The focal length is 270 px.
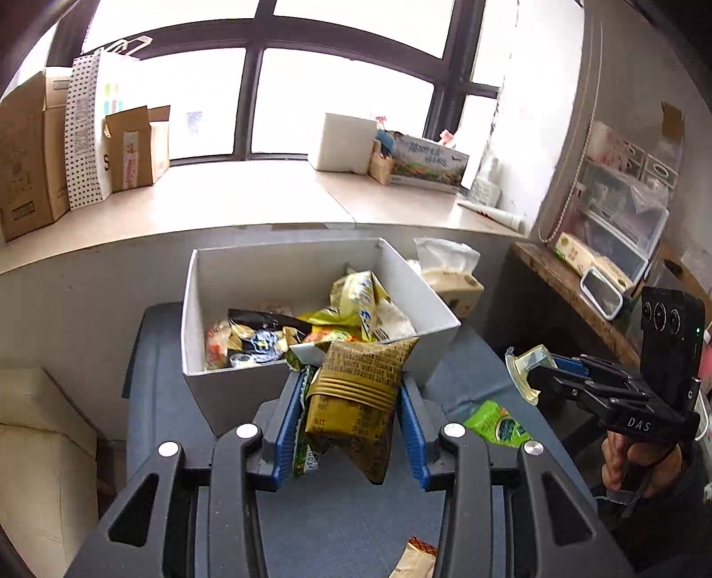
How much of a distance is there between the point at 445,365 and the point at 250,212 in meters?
0.400

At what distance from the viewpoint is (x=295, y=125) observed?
75.8cm

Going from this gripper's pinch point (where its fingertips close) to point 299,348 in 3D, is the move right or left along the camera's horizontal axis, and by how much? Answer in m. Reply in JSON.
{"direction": "left", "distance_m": 0.022}

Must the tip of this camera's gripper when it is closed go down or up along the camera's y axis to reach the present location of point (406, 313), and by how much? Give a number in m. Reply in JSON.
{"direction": "up", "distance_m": 0.027}

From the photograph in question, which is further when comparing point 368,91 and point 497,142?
point 368,91

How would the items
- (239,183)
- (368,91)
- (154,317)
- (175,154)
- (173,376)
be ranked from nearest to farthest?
(173,376)
(154,317)
(239,183)
(175,154)
(368,91)

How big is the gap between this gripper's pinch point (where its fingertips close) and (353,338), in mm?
196

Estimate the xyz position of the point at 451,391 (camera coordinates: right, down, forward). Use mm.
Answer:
(145, 122, 365)

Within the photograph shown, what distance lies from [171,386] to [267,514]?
0.198m

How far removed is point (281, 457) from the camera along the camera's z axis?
2.75 inches

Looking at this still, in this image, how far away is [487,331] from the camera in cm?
90.1

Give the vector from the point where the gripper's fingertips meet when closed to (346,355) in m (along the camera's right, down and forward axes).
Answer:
(-0.002, -0.016, -0.024)

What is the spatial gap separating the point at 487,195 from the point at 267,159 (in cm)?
69.9

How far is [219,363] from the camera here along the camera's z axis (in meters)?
0.276

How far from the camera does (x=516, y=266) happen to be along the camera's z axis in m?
0.716

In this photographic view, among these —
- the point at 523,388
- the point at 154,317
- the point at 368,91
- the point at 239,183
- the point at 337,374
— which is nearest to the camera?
the point at 337,374

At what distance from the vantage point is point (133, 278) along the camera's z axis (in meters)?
0.335

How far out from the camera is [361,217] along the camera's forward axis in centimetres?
46.4

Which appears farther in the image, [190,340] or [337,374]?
[190,340]

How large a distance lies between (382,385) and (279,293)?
33.7cm

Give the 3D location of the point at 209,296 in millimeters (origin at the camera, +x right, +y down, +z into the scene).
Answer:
(-209, -17, 364)

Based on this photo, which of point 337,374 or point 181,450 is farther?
point 337,374

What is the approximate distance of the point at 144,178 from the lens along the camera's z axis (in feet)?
1.536

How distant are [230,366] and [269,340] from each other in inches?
2.14

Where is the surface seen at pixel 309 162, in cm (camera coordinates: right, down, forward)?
(-13.5, -47.0, 78.7)

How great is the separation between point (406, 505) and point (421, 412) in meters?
0.232

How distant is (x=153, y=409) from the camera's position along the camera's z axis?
254 mm
